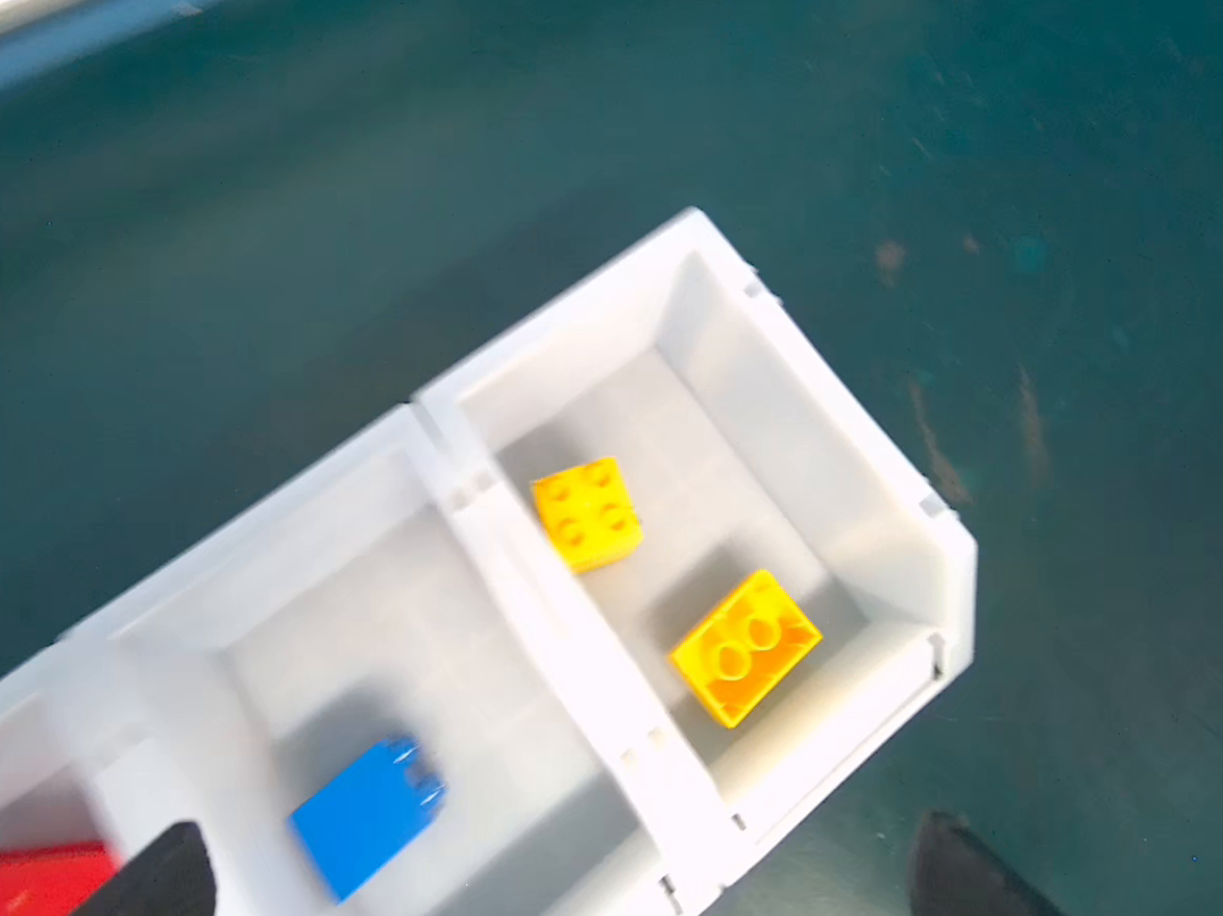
1. Which is horizontally closer to the right edge of the image, the blue brick at (370, 816) or the red brick at (15, 896)?
The blue brick
2. To shrink the gap between the red brick at (15, 896) and the blue brick at (370, 816), which way in the picture should the red brick at (15, 896) be slid, left or right?
Right
